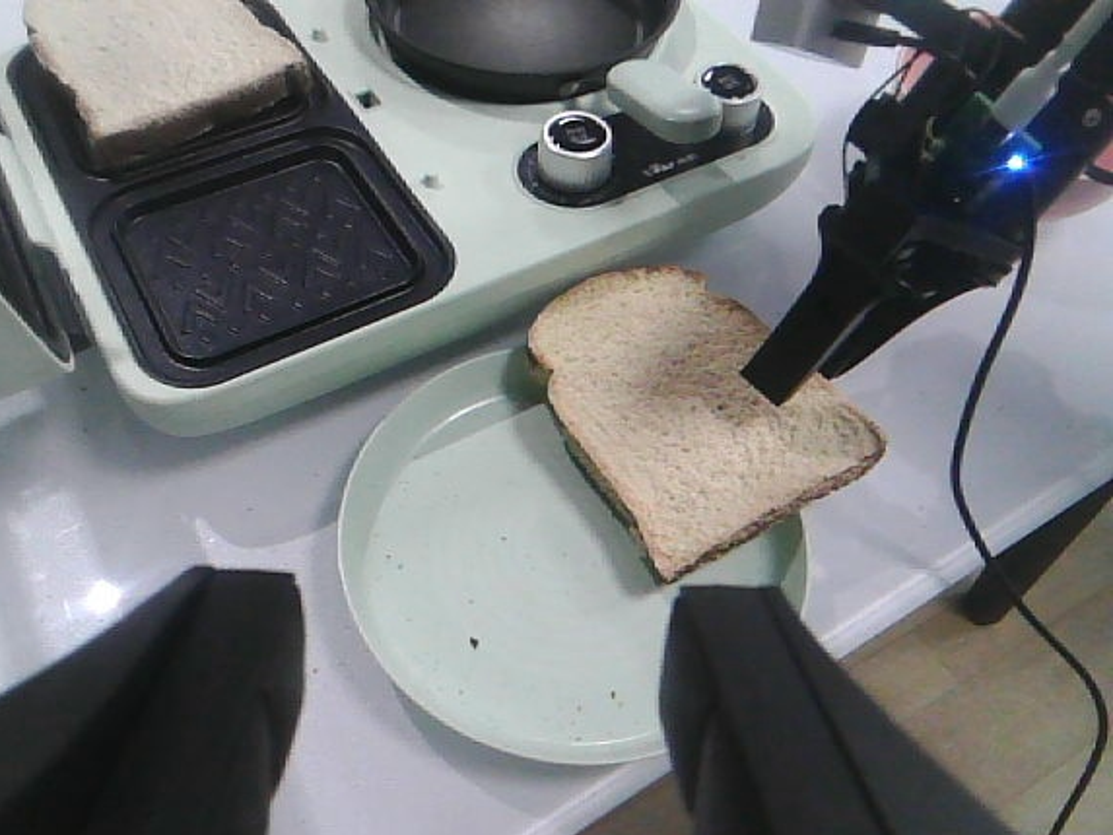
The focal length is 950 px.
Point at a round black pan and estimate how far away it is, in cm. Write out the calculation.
Position in the image: (484, 49)
Edges: (391, 51), (647, 51)
Size in the image = 647 - 391 = 256 px
True size ~ 12.6 cm
Depth = focal length * true size / size in the image = 950 * 12.6 / 256 = 46.8 cm
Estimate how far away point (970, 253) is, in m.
0.317
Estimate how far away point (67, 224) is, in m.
0.410
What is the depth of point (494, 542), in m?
0.391
